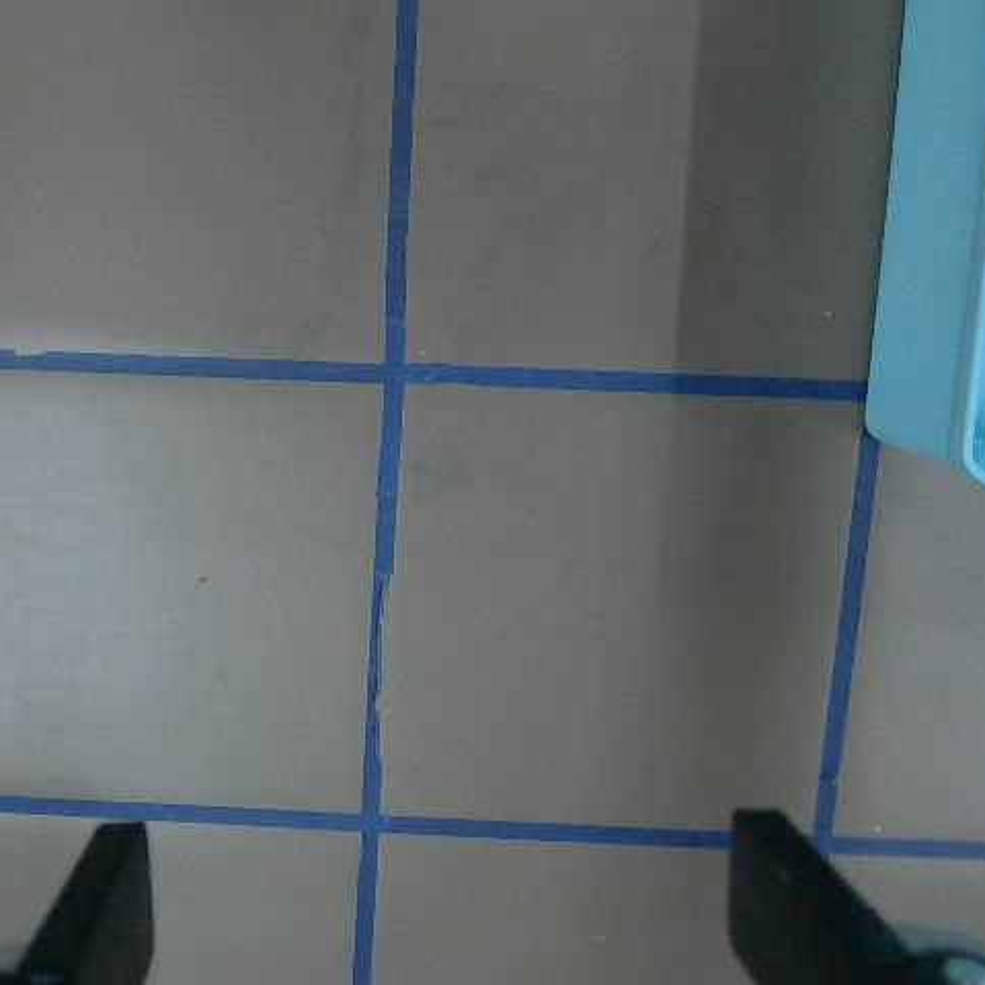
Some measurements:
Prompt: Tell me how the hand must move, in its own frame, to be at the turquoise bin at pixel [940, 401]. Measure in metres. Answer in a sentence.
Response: That's 0.229 meters to the right, 0.074 meters up and 0.244 meters forward.

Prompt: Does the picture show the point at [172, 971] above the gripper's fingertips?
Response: No.

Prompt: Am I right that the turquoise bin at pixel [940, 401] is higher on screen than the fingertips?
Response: Yes.

